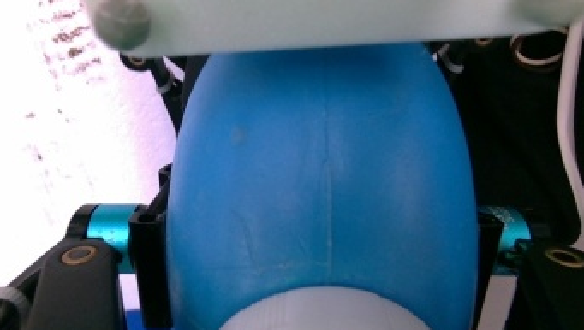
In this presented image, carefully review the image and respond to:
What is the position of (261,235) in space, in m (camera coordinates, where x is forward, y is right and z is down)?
(0.067, -0.006, 0.013)

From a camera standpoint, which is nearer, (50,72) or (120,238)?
(120,238)

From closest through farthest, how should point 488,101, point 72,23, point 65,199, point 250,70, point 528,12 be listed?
point 528,12
point 250,70
point 72,23
point 65,199
point 488,101

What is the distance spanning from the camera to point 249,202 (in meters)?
0.068

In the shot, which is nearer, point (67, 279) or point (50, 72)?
point (67, 279)

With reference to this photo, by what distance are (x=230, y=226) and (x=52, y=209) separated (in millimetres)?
274

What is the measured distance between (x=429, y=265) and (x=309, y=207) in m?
0.024

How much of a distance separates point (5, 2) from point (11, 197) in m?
0.142

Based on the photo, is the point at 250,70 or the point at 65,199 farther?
the point at 65,199

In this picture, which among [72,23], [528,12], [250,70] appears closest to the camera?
[528,12]

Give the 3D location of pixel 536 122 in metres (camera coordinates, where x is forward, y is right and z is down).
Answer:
(0.354, 0.221, -0.039)

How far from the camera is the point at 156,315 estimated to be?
0.085m

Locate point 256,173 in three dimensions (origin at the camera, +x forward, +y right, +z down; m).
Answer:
(0.069, -0.007, 0.002)

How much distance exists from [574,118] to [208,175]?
0.381 metres

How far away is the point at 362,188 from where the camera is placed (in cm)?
6.9

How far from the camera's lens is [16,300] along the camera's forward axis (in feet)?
0.213

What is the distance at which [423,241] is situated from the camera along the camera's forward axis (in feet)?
0.227

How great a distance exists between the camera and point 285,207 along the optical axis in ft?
0.221

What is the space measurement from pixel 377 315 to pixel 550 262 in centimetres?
4.1

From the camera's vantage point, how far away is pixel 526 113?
0.354m

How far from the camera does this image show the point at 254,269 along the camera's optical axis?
0.215 ft

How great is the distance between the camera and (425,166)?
0.235 feet

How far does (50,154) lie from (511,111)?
0.393 m
